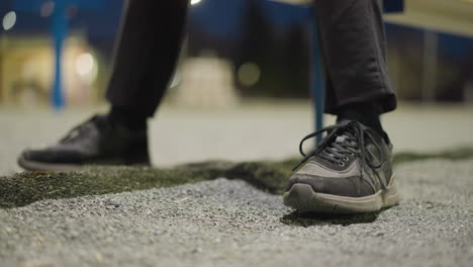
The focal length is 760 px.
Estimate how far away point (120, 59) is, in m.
1.627
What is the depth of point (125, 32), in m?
1.629
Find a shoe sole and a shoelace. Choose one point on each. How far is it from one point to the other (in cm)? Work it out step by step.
Shoe sole: at (67, 166), depth ≈ 155.1 cm
Shoelace: at (342, 145), depth ≈ 128.2 cm
Difference in the image plane ≈ 52.4 cm
Depth difference = 155.1 - 128.2 = 26.9 cm
Distance = √(difference in the image plane² + depth difference²) = √(52.4² + 26.9²) = 58.9 cm
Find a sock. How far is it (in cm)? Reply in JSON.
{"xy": [364, 116], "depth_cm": 131.7}
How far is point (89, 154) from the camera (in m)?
1.580
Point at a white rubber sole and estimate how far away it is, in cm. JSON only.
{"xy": [340, 202], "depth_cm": 121.7}
